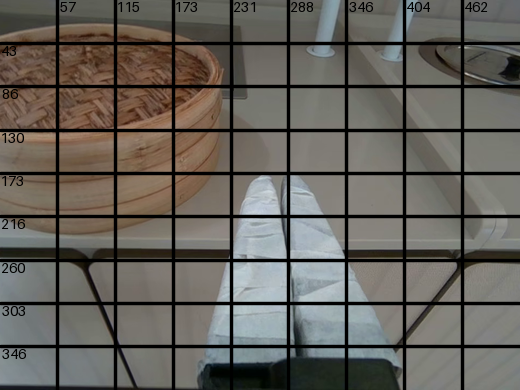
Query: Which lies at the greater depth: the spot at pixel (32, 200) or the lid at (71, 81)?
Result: The lid at (71, 81).
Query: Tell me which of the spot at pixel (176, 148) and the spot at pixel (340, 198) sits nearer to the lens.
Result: The spot at pixel (176, 148).
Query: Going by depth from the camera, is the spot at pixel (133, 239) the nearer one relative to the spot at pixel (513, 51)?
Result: Yes.
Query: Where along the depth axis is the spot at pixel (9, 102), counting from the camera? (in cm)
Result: Around 29.8cm.
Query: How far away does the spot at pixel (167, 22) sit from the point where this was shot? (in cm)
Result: Around 77.0cm.
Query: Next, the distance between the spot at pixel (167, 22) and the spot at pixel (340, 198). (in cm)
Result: Around 62.7cm.
